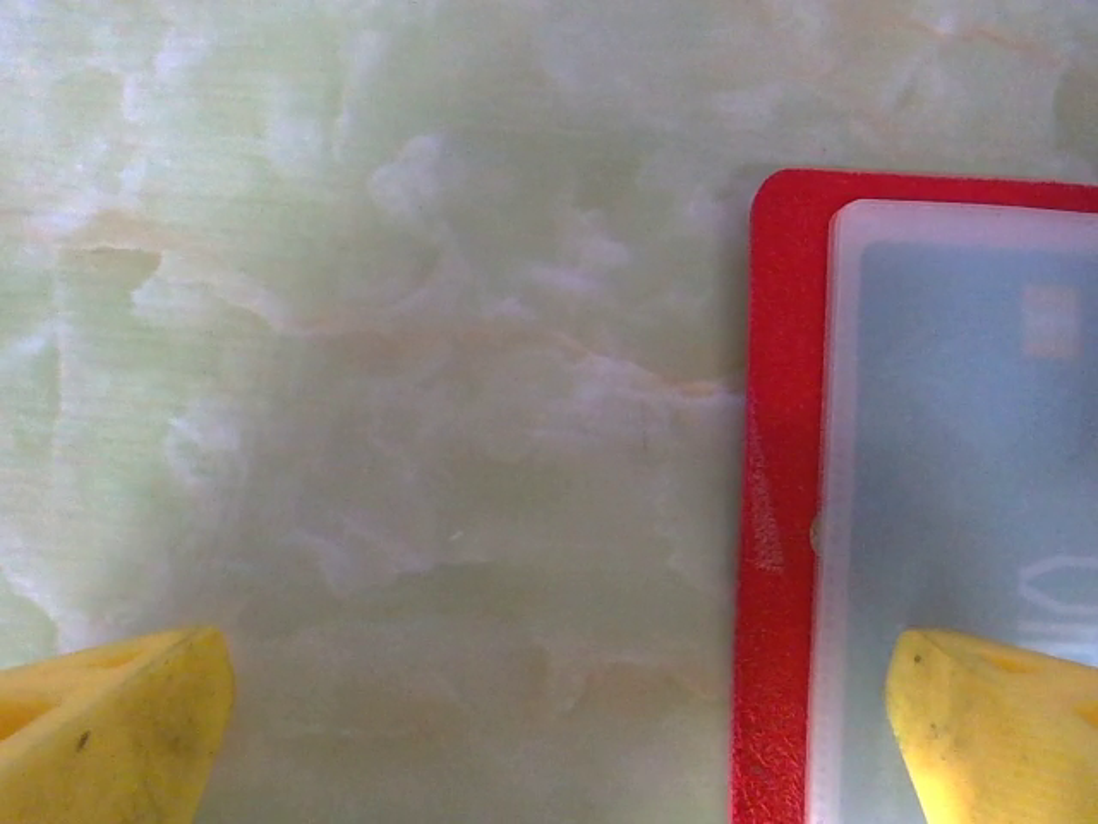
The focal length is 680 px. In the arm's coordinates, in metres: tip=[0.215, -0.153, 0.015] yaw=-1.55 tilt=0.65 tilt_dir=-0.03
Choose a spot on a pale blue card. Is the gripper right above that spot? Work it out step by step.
Pale blue card: pixel (961, 447)
Where the gripper would land: (555, 617)
Offset right in the picture ≈ 0.060 m
Offset up in the picture ≈ 0.026 m
Picture right, in the arm's axes = (cos(yaw), sin(yaw)) = (cos(-1.55), sin(-1.55)) = (0.021, -1.000)
Picture up, in the arm's axes = (-sin(yaw), cos(yaw)) = (1.000, 0.021)
Move = offset right × picture right + offset up × picture up = 0.060 × (0.021, -1.000) + 0.026 × (1.000, 0.021) = (0.027, -0.059) m
Goal = tip + move = (0.215, -0.153) + (0.027, -0.059) = (0.242, -0.212) m
Distance to move = √(0.027² + (-0.059)²) = 0.065 m
Lined up (within 0.02 m)? 0.065 ≥ 0.02, so no
